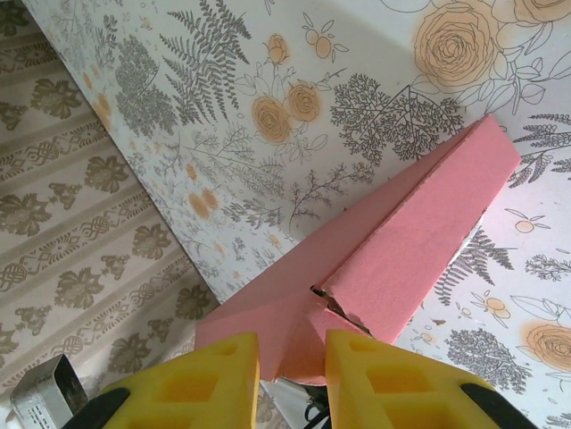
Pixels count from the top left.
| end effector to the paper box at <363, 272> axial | 2.5 centimetres |
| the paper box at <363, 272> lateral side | right |
